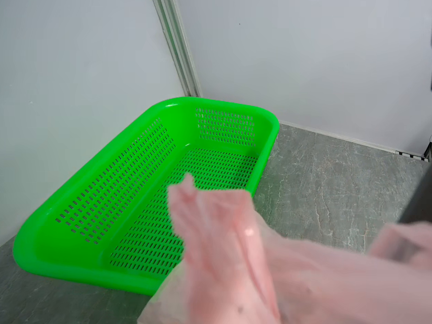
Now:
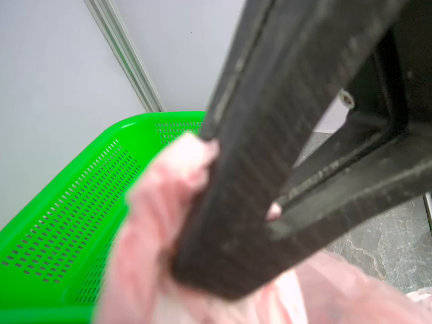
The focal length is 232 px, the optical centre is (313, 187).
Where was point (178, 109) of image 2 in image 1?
[214, 93]
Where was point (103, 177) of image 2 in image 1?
[143, 151]
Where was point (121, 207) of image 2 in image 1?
[156, 182]
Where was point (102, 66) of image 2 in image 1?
[152, 43]
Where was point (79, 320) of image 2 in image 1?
[124, 286]
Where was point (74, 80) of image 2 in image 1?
[127, 53]
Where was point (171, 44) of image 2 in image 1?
[219, 32]
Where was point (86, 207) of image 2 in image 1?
[126, 178]
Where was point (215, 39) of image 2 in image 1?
[262, 35]
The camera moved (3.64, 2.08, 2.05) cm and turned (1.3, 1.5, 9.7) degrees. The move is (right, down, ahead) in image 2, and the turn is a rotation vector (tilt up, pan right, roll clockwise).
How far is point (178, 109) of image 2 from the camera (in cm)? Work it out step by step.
In image 1: (214, 93)
Lens distortion: small, but non-square pixels can throw off triangulation
Depth ≈ 68.6 cm
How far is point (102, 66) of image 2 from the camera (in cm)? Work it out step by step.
In image 1: (152, 43)
Lens distortion: small, but non-square pixels can throw off triangulation
Depth ≈ 54.1 cm
